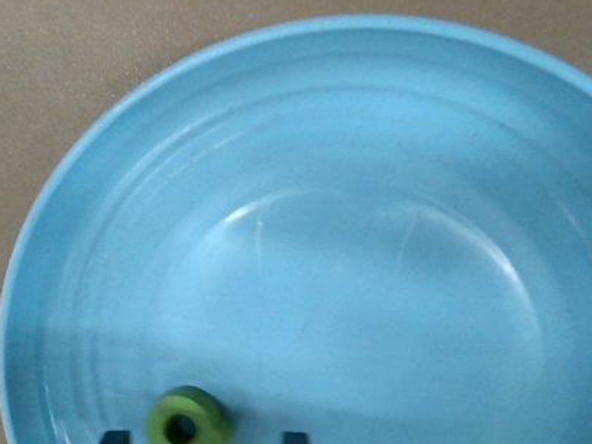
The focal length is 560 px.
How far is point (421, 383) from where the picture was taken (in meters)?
0.169

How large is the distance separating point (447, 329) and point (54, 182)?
11.7cm

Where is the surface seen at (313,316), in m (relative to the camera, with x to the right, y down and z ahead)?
(0.005, 0.028, 0.168)

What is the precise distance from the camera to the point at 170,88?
0.142 metres

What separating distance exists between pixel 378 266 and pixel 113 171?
8.0 cm

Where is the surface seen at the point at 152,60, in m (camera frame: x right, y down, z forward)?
(-0.042, -0.047, 0.165)

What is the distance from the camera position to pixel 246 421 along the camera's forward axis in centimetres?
17.4

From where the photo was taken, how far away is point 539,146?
0.150 meters

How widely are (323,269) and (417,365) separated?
40 millimetres

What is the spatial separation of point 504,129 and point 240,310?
8.8cm

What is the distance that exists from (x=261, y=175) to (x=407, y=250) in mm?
47

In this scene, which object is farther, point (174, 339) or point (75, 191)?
point (174, 339)

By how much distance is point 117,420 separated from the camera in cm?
17.3

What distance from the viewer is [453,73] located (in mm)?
145

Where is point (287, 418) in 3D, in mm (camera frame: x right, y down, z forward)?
(-3, 62, 173)

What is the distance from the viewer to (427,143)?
0.514ft

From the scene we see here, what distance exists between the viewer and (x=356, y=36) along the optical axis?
0.140 meters

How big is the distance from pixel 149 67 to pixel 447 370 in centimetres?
12.6

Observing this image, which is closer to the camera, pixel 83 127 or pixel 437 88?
pixel 437 88

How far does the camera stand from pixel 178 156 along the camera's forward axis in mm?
157
